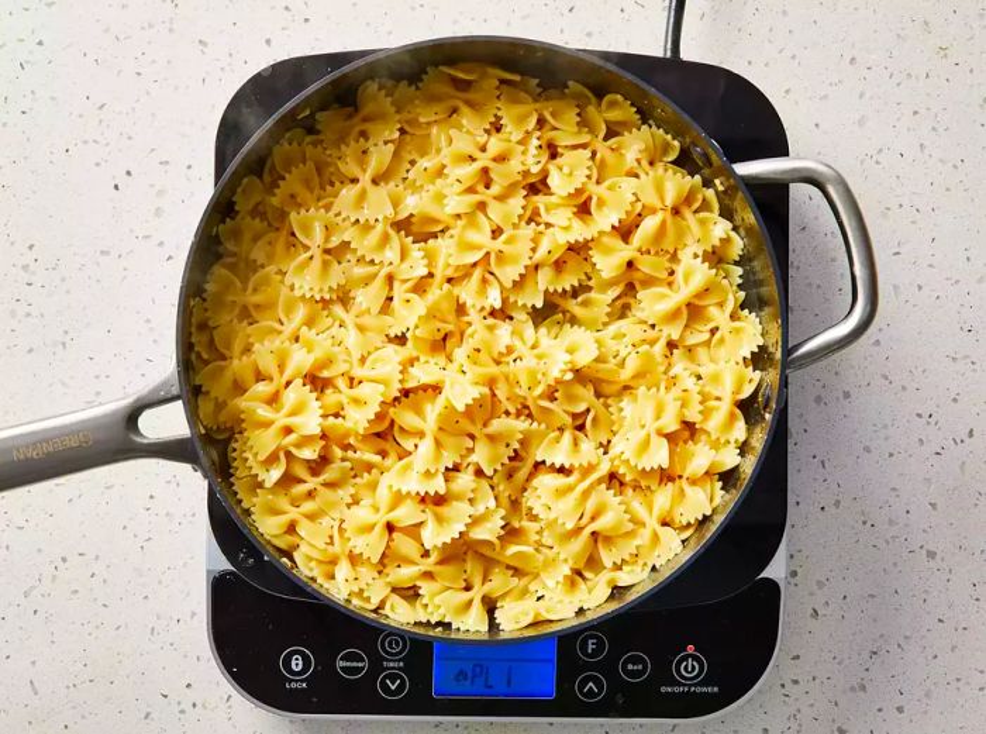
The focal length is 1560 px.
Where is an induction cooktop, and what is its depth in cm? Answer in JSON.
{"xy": [562, 671], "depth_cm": 79.3}
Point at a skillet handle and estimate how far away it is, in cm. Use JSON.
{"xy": [850, 240], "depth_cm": 72.6}
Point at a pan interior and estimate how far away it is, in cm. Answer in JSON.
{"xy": [550, 75], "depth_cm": 77.2}
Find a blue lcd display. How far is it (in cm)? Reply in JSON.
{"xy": [495, 671], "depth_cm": 79.1}
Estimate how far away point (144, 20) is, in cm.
82.7
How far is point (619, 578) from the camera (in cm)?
75.2
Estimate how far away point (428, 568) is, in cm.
75.9
